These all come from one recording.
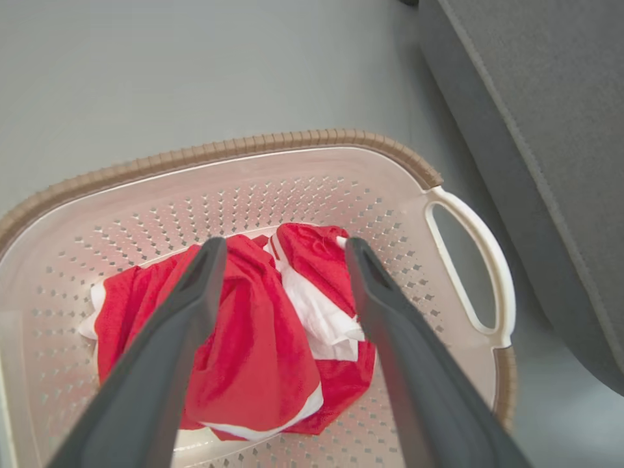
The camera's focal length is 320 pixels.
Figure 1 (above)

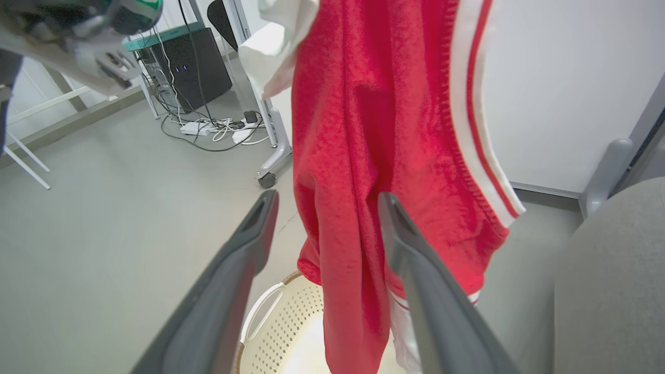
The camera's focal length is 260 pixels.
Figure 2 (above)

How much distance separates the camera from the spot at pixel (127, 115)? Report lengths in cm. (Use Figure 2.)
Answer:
Roughly 202.0 centimeters.
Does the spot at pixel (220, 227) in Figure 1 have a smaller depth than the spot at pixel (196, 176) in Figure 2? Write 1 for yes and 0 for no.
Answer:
1
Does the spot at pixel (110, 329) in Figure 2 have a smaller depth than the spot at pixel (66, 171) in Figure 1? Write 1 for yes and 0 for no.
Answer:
0
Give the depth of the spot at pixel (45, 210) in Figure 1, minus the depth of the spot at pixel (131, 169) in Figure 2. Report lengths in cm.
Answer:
-110.4 centimeters.
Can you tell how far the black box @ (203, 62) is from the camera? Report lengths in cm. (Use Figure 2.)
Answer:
Roughly 185.7 centimeters.
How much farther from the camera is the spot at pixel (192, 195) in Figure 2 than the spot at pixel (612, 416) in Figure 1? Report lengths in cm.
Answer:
61.5 centimeters.
